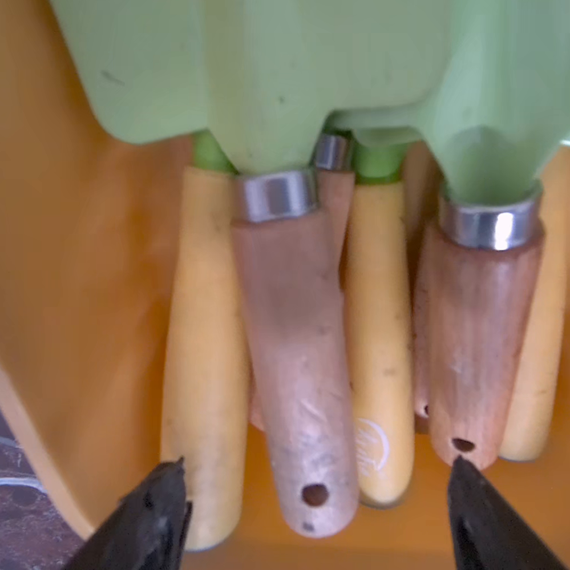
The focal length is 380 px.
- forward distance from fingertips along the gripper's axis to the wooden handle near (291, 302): 0.2 inches.
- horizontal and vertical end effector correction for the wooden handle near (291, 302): Left: 0.2 inches; up: 1.8 inches.
